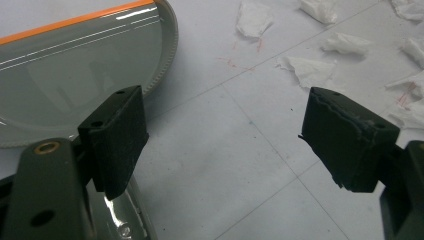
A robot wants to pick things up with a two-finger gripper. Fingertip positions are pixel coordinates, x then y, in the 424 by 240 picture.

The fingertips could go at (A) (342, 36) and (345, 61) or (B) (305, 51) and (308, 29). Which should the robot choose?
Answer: A

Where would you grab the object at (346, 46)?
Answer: [[340, 27], [352, 72]]

